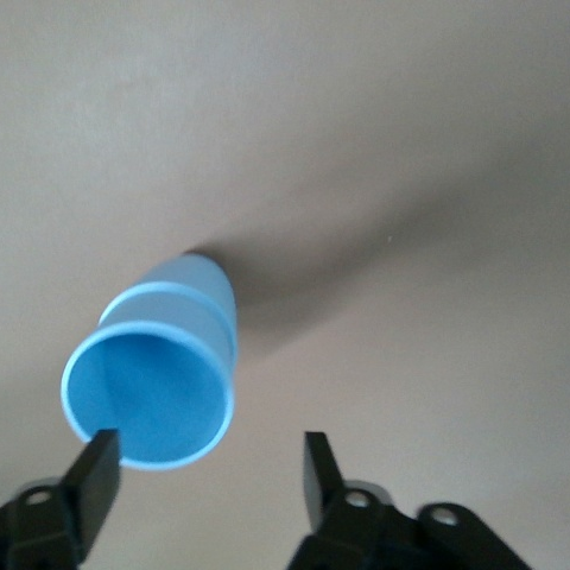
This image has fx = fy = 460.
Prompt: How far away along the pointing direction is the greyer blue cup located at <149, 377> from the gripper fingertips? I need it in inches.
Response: Looks like 3.9 in.

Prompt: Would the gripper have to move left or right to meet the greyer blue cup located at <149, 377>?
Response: The answer is left.

